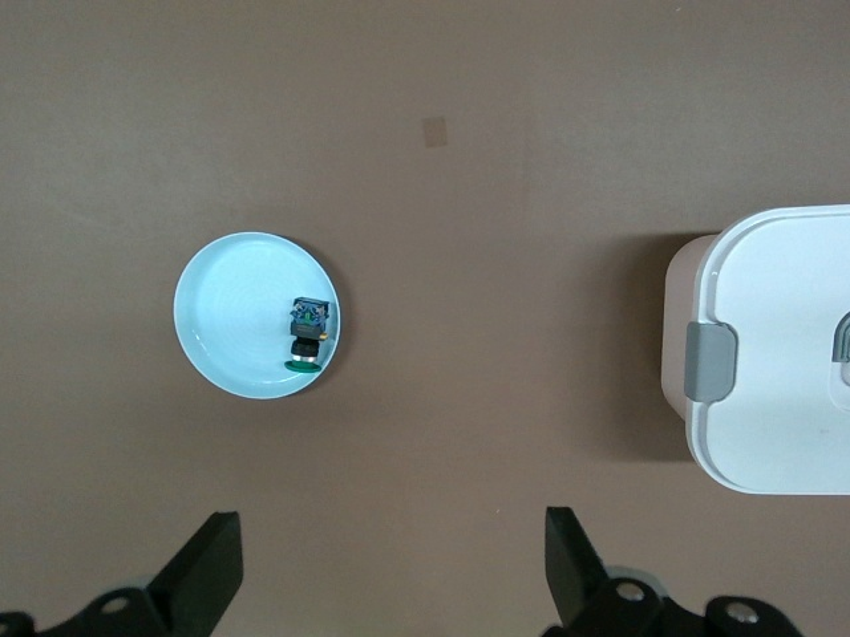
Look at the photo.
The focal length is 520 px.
**Question:** Compute the x-y correction (gripper frame, no approach) needed to point the gripper at the box at (784, 357).
**Answer:** Right 29.1 cm; up 1.5 cm

